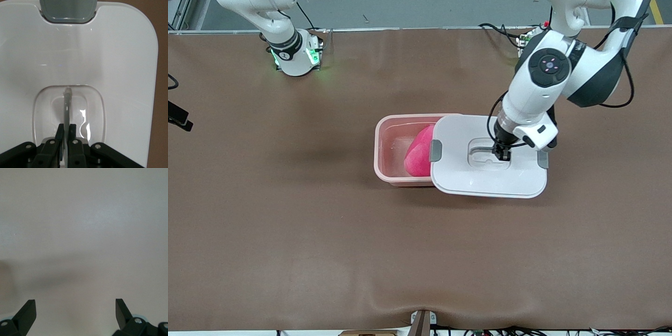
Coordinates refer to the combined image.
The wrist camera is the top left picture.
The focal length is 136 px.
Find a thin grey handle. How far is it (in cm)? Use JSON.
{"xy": [67, 101], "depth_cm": 16.0}
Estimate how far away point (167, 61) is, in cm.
38.9
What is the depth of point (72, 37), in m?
0.159
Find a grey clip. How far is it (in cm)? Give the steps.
Location: (68, 10)
Opposite edges: (40, 11), (95, 11)
Size in pixels = 95 - 40 = 55 px
Physical size ≈ 6.2 cm
Distance from the camera = focal length × physical size / size in pixels = 136 × 6.2 / 55 = 15.3 cm
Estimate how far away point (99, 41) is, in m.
0.159
